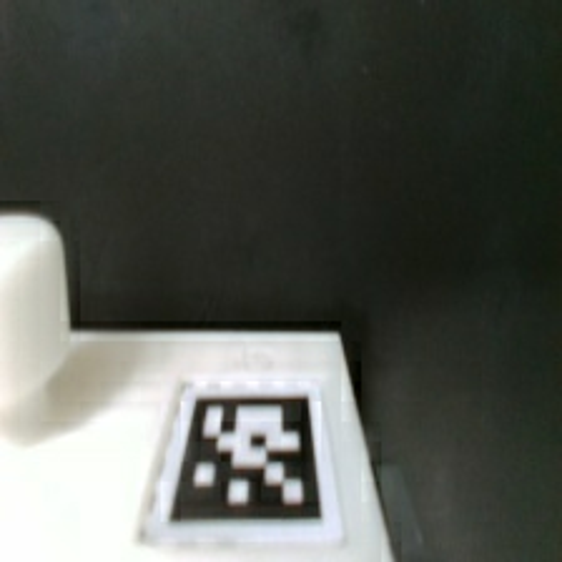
the camera and point <219, 274> less than 50 millimeters apart?
=> no
the camera and point <500, 344> less than 50 millimeters apart?
=> no
the camera and point <548, 319> less than 54 millimeters apart?
=> no
